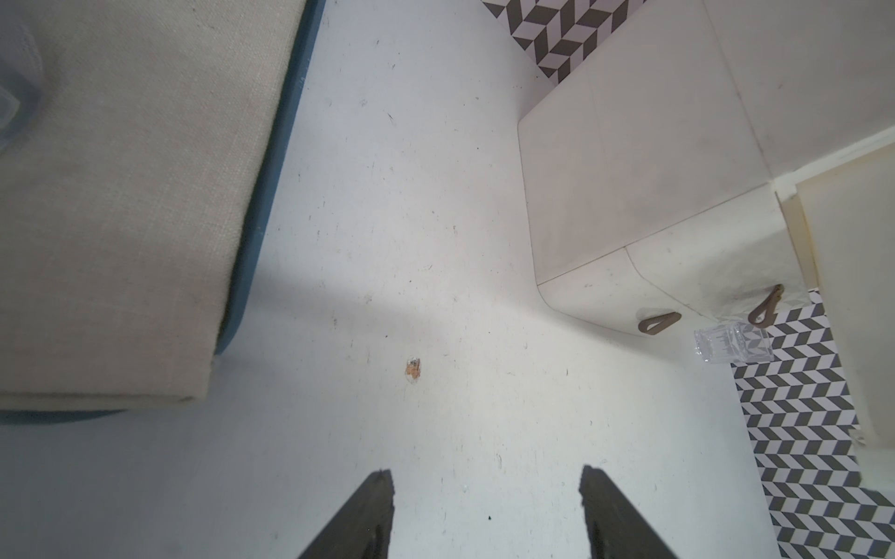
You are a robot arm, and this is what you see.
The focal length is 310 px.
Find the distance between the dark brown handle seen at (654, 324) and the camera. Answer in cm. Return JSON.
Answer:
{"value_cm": 30.7}
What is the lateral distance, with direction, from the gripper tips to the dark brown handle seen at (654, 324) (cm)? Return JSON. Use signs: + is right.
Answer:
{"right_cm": 17.9}
